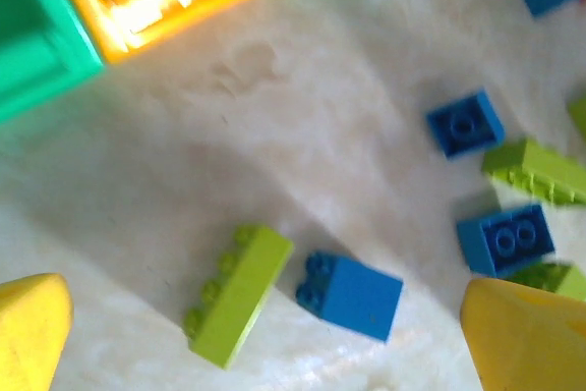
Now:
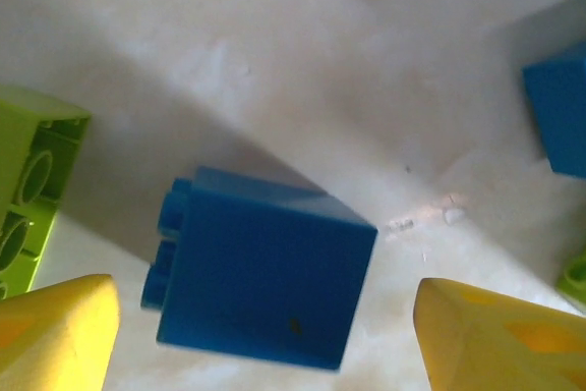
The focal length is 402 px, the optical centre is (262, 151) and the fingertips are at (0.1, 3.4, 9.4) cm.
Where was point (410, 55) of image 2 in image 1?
[408, 211]
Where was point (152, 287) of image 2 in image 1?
[305, 295]
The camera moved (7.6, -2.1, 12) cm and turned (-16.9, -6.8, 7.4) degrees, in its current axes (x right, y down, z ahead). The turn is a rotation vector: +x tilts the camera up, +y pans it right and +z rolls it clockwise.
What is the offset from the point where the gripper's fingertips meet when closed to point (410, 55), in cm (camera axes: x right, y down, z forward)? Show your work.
Same point in image 1: (408, 211)
Lens distortion: small
Without the rotation = (408, 211) rotated by (16.9, 6.8, -7.4) degrees = (465, 68)
Parallax in x = 465 − 410 = 55 px
Pixels from centre = 465 − 262 = 203 px
Depth = (focal length × move right − pixels from centre × move ahead) ÷ parallax = (402 × 7.6 − 203 × 12) ÷ 55 = (3055.2 − 2436) ÷ 55 = 619.2 ÷ 55 = 11.3 cm
Right of the camera = (x − centre x) × depth ÷ focal length = (410 − 262) × 11.3 ÷ 402 = 4.2 cm
Down from the camera = (y − centre y) × depth ÷ focal length = (55 − 151) × 11.3 ÷ 402 = -2.7 cm
From the fingertips = (right, down, depth) − fingertips = (4.2, -2.7, 11.3) − (0.1, 3.4, 9.4) = (4.1, -6.1, 1.9) cm
Between the fingers? no
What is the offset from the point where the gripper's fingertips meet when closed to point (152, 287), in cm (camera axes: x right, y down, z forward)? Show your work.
Same point in image 1: (305, 295)
Lens distortion: small
Without the rotation = (305, 295) rotated by (16.9, 6.8, -7.4) degrees = (361, 163)
Parallax in x = 361 − 152 = 209 px
Pixels from centre = 361 − 262 = 99 px
Depth = (focal length × move right − pixels from centre × move ahead) ÷ parallax = (402 × 7.6 − 99 × 12) ÷ 209 = (3055.2 − 1188) ÷ 209 = 1867.2 ÷ 209 = 8.9 cm
Right of the camera = (x − centre x) × depth ÷ focal length = (152 − 262) × 8.9 ÷ 402 = -2.4 cm
Down from the camera = (y − centre y) × depth ÷ focal length = (287 − 151) × 8.9 ÷ 402 = 3.0 cm
From the fingertips = (right, down, depth) − fingertips = (-2.4, 3.0, 8.9) − (0.1, 3.4, 9.4) = (-2.5, -0.4, -0.5) cm
Between the fingers? maybe
